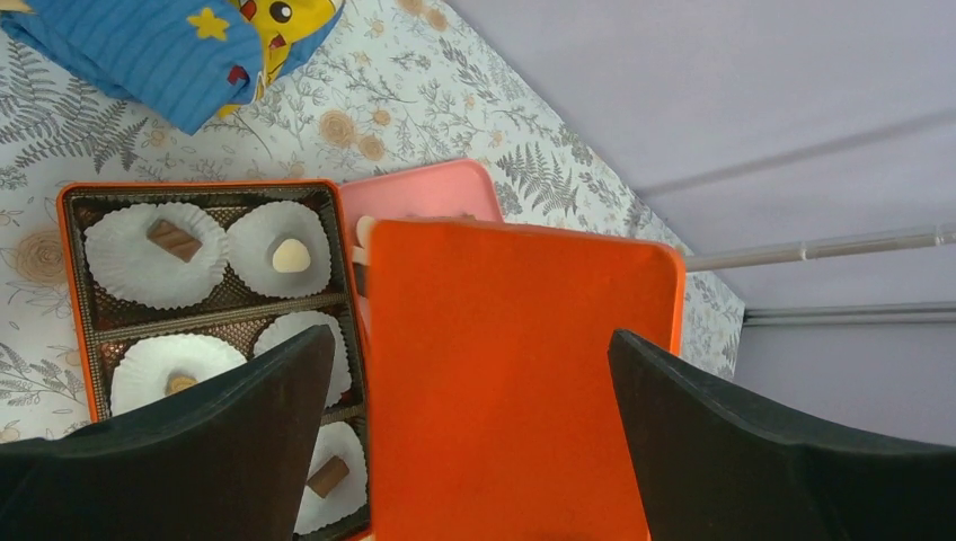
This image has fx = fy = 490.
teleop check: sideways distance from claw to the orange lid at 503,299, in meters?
Right by 0.015 meters
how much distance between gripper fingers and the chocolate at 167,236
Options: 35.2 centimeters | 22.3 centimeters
35.2 centimeters
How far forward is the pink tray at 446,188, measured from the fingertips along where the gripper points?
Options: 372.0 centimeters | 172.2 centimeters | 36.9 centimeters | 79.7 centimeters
36.9 centimeters
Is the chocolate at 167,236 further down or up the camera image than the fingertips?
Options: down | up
up
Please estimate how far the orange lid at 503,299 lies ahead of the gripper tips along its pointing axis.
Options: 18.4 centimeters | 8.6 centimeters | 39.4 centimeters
8.6 centimeters
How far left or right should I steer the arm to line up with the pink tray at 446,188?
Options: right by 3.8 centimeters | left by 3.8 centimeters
left by 3.8 centimeters
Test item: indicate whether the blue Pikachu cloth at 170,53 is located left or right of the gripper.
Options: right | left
left
